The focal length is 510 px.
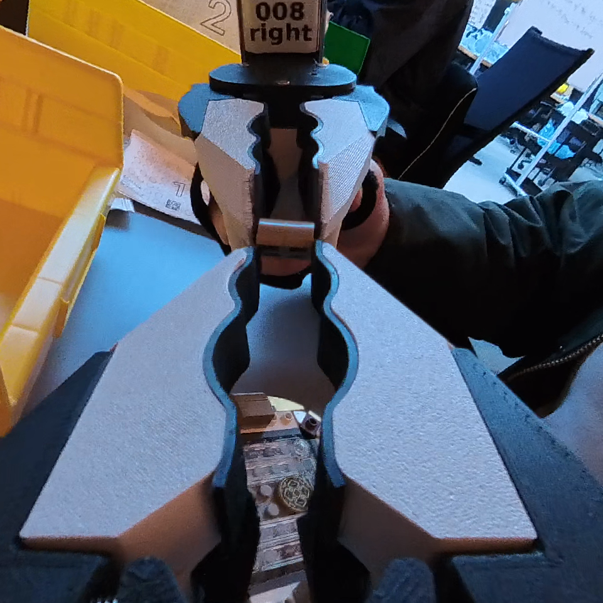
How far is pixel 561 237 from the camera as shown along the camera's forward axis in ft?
1.36

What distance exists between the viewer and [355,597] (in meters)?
0.18

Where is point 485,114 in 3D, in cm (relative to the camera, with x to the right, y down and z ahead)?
(45.6, -47.1, 126.7)

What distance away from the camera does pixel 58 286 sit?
0.22 m

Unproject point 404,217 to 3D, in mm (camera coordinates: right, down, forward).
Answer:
(74, -63, 368)

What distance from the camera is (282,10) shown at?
24.8 centimetres

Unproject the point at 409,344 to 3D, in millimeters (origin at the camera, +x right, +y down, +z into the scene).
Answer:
(20, 8, 97)

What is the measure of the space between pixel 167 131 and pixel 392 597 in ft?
1.46

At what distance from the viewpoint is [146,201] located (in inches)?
15.35

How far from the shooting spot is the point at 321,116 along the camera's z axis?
207 millimetres

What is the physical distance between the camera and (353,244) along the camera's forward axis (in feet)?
1.12

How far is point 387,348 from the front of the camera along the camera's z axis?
96 mm

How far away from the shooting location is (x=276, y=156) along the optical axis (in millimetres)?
245
